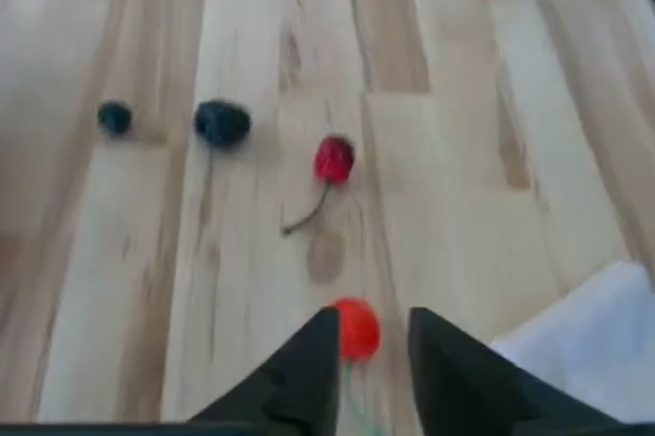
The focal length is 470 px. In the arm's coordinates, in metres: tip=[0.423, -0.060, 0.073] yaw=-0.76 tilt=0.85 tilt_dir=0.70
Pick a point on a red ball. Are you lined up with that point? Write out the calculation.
Red ball: at (360, 330)
Spot straight below the gripper: (340, 401)
Gap right in the picture ~ 0.006 m
Gap up in the picture ~ 0.025 m
Picture right, in the arm's axes = (cos(yaw), sin(yaw)) = (cos(-0.76), sin(-0.76)) = (0.725, -0.689)
Picture up, in the arm's axes = (-sin(yaw), cos(yaw)) = (0.689, 0.725)
Move = gap right * picture right + gap up * picture up = 0.006 * (0.725, -0.689) + 0.025 * (0.689, 0.725) = (0.022, 0.014) m
Goal = tip + move = (0.423, -0.060) + (0.022, 0.014) = (0.445, -0.046) m
Distance to move = sqrt(0.022**2 + 0.014**2) = 0.026 m
Lined up (within 0.02 m)? 0.026 >= 0.02, so no
